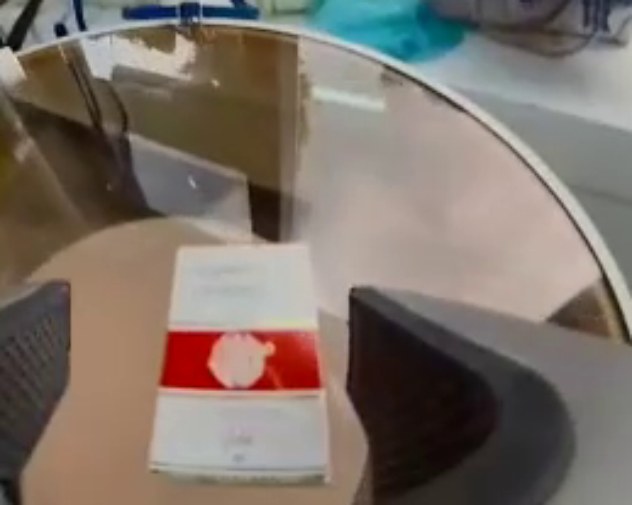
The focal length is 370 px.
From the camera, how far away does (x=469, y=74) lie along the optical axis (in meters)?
0.343

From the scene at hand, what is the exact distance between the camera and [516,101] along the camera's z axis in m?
0.327

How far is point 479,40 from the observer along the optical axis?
373 millimetres

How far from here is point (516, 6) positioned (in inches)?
13.01

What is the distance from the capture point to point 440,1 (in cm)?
37.0

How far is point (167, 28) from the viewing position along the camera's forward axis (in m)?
0.280

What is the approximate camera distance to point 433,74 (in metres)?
0.342

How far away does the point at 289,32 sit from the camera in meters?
0.275
